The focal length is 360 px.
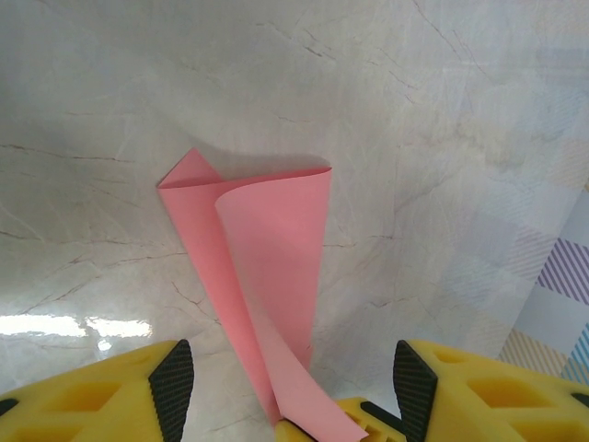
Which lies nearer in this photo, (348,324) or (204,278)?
(204,278)

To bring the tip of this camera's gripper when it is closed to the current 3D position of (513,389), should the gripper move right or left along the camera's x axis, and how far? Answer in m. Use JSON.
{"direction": "right", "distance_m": 0.042}

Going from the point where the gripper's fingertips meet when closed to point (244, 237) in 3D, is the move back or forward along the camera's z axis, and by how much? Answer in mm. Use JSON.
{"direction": "forward", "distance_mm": 51}

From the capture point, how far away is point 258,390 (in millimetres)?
189

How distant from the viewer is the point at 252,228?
0.146 meters

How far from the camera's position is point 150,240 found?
0.122 metres

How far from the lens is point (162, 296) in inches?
5.20

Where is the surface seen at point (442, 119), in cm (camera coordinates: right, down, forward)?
(9.2, -6.2, 21.6)

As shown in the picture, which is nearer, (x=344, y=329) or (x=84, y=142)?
(x=84, y=142)

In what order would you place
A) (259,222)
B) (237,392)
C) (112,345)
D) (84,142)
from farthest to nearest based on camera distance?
(237,392)
(259,222)
(112,345)
(84,142)

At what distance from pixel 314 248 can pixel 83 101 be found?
0.375 feet

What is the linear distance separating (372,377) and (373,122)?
0.201 metres

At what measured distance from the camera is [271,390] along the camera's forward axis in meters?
0.192

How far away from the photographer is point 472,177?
0.273 m

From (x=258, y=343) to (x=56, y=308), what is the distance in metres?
0.092

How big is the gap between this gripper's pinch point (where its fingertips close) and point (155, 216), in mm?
64

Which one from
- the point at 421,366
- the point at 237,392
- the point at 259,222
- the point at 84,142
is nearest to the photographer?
the point at 421,366

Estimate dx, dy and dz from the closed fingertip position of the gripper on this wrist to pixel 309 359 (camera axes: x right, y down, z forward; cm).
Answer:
(1.1, 4.5, 11.7)

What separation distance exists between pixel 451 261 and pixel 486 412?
0.267 metres

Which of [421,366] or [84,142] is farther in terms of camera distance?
[84,142]

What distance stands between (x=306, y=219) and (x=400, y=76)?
85 mm

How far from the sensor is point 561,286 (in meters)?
0.587

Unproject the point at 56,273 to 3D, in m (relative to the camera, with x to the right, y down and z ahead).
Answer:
(-0.069, 0.015, 0.106)

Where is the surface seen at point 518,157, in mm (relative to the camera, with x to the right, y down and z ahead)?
(208, -58, 325)

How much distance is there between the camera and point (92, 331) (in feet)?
0.391

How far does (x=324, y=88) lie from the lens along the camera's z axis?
148mm

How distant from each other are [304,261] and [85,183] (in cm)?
10.2
